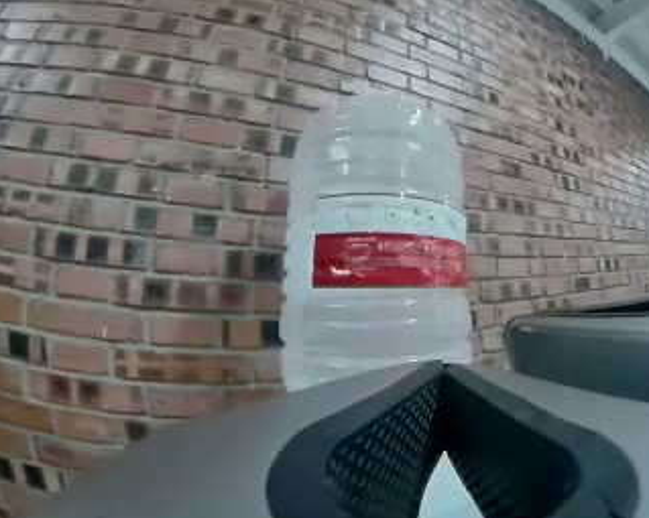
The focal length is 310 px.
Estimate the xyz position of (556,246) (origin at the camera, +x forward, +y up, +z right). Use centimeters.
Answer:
(76.7, 1.3, 70.1)

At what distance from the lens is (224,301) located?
1.877ft

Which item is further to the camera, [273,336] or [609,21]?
[609,21]

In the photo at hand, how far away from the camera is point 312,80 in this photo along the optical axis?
69.6cm

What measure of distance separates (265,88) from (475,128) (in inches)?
23.57

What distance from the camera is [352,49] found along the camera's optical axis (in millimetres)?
741

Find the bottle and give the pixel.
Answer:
(379, 234)

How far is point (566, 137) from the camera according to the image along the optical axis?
34.88 inches

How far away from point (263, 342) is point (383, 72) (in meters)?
0.72

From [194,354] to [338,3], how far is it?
974 mm

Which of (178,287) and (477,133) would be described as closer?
(178,287)

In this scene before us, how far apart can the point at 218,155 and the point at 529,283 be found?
82.0 centimetres

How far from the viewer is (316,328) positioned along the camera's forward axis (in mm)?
312

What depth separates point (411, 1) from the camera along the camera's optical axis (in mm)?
843

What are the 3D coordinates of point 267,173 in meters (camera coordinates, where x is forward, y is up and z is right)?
(0.631, 0.166, -0.119)

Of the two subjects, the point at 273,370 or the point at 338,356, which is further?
the point at 273,370

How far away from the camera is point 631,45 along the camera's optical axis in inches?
41.25

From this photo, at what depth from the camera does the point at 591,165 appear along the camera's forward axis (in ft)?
2.92
